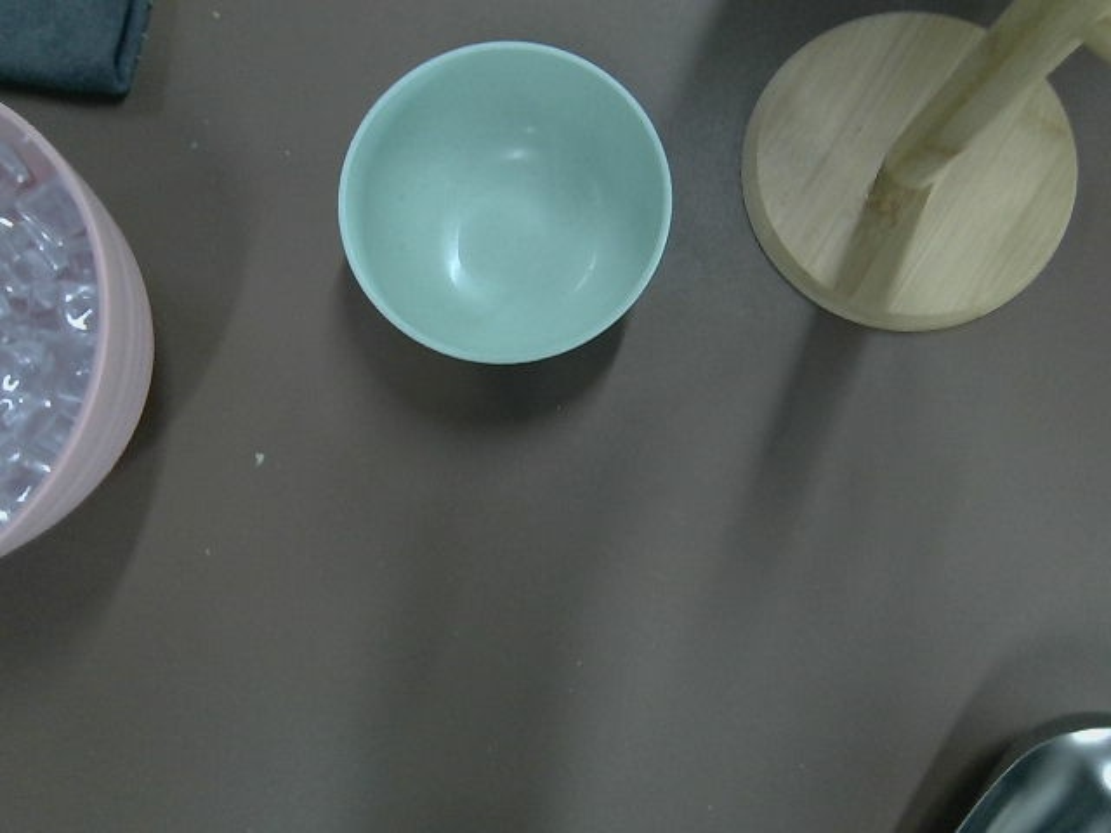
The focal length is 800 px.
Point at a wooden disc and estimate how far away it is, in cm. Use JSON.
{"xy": [830, 113], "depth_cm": 36.8}
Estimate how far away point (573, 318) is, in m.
0.34
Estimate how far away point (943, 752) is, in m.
0.35
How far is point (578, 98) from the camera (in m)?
0.34
